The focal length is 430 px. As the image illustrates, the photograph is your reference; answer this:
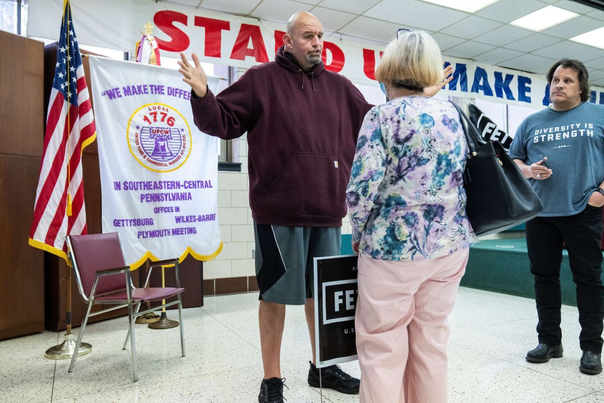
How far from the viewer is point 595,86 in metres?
7.54

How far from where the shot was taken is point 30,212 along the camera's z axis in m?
3.00

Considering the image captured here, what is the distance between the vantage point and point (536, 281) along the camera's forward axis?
7.67ft

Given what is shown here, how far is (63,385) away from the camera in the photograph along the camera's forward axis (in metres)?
2.09

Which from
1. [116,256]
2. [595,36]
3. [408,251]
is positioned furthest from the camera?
[595,36]

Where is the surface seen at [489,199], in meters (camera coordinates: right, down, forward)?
(0.55, -0.01, 1.27)

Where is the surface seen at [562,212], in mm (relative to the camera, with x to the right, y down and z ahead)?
(1295, 55, 2145)

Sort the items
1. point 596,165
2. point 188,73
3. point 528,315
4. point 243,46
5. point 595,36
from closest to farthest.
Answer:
point 188,73
point 596,165
point 528,315
point 243,46
point 595,36

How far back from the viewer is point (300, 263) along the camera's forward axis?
5.62 ft

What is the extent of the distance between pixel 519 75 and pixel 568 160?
16.5 feet

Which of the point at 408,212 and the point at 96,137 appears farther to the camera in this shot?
the point at 96,137

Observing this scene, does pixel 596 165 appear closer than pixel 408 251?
No

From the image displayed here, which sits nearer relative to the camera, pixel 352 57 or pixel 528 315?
pixel 528 315

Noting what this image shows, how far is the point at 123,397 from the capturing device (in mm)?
1933

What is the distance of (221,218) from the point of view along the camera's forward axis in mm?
4466

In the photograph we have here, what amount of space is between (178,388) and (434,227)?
1.47 meters

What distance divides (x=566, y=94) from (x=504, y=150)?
112cm

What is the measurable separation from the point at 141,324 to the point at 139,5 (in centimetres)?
292

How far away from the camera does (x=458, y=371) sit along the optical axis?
219 centimetres

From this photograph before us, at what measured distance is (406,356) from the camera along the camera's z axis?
1249 millimetres

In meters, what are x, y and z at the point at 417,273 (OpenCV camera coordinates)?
(0.32, 0.20, 1.21)

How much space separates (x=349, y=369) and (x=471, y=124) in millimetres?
1457

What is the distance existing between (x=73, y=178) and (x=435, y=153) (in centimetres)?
243
